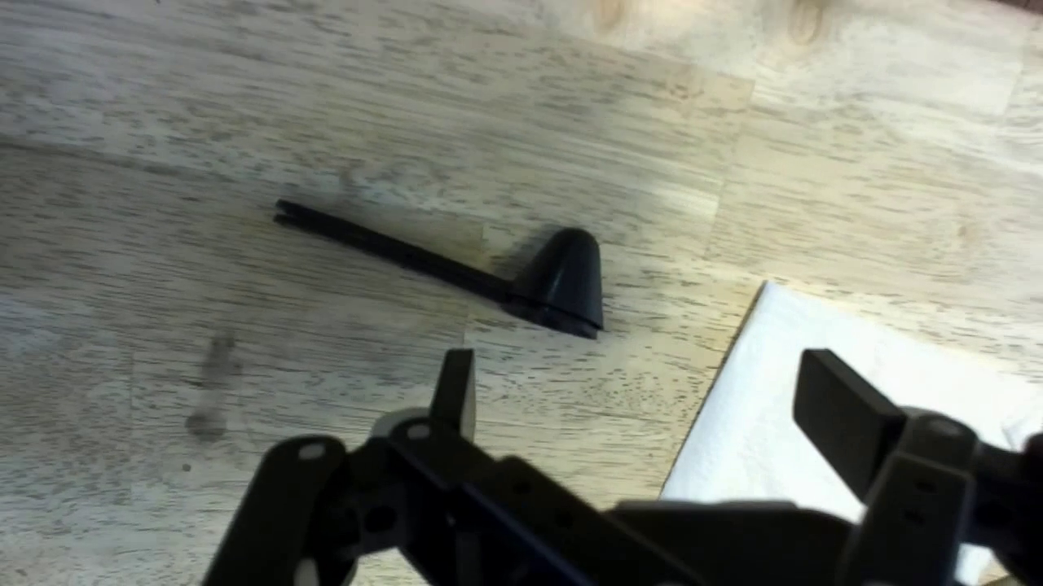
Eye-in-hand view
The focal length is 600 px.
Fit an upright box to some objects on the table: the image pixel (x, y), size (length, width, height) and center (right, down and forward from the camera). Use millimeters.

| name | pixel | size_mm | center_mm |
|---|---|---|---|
| black plastic part | [560, 290] | [110, 33, 22] | [-26, -11, 198] |

